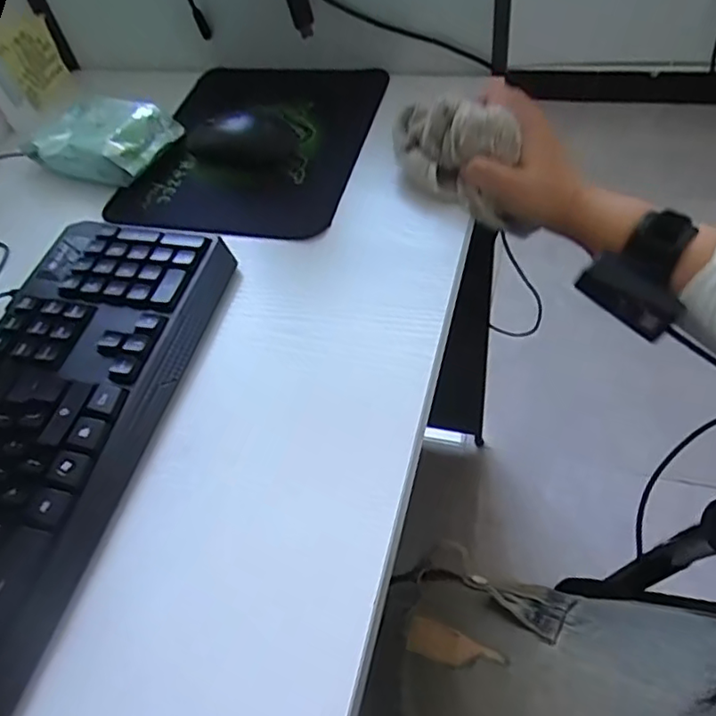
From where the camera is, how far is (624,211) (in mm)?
471

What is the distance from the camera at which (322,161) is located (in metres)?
0.542

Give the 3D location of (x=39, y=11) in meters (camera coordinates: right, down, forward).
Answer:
(-0.333, -0.363, 0.636)

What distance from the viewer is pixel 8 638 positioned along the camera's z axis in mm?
306

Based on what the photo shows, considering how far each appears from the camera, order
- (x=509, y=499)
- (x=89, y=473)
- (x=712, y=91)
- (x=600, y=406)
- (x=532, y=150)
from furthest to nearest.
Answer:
1. (x=712, y=91)
2. (x=509, y=499)
3. (x=600, y=406)
4. (x=532, y=150)
5. (x=89, y=473)

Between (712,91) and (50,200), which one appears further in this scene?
(712,91)

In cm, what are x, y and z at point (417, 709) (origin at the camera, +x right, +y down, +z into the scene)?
(4.5, 26.5, 45.9)

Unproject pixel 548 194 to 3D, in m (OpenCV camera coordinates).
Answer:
(0.148, -0.127, 0.474)

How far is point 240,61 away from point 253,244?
273 mm

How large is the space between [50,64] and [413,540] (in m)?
1.003

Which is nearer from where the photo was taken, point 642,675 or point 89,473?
point 89,473

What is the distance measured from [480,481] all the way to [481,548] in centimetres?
13.6

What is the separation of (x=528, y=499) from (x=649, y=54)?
1.541 meters

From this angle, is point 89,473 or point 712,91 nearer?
point 89,473

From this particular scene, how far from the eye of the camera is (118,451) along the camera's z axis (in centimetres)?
37.2

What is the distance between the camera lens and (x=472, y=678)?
0.449 m

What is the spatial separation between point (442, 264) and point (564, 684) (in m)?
0.307

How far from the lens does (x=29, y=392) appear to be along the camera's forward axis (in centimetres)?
38.7

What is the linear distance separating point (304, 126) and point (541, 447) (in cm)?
81.5

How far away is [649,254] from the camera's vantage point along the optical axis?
1.421 ft

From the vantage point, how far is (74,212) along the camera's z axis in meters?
0.537

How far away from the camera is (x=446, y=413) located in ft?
3.831

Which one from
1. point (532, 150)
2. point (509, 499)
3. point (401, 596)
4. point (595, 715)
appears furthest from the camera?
point (509, 499)
